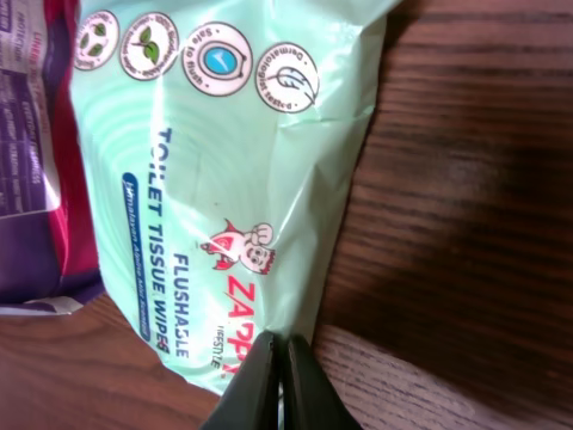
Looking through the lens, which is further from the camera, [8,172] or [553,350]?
[8,172]

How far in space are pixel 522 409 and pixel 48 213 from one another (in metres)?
0.133

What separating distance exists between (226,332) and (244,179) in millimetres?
40

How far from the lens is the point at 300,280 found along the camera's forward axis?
0.095 m

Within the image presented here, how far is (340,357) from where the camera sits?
10.7cm

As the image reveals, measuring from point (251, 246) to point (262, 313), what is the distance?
0.018m

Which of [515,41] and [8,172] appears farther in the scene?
[8,172]

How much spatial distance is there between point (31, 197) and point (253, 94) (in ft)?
0.240

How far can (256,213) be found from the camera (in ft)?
0.295

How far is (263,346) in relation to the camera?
0.274 feet

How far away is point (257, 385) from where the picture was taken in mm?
67

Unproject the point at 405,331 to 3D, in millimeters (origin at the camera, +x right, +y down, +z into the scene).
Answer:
(30, 29, 97)

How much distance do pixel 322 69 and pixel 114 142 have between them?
0.167ft

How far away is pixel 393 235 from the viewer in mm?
95

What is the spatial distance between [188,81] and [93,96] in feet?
0.080

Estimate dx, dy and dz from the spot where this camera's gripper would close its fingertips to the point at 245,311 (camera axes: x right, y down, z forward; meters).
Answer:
(-0.009, -0.011, 0.001)

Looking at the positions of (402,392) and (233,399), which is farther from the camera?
(402,392)

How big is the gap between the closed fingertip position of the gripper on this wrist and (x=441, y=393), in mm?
41

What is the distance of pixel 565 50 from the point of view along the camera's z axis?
0.237 feet

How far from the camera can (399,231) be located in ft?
0.307

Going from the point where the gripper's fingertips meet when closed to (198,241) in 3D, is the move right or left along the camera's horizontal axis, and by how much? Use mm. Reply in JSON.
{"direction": "left", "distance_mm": 19}

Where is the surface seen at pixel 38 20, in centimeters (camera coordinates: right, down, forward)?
(-6.9, -5.4, 10.6)

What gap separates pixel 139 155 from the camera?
89 millimetres

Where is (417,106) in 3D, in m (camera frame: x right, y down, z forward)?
(0.029, -0.024, 0.087)

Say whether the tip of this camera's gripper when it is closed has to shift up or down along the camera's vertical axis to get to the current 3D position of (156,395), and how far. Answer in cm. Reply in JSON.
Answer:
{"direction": "down", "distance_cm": 3.7}
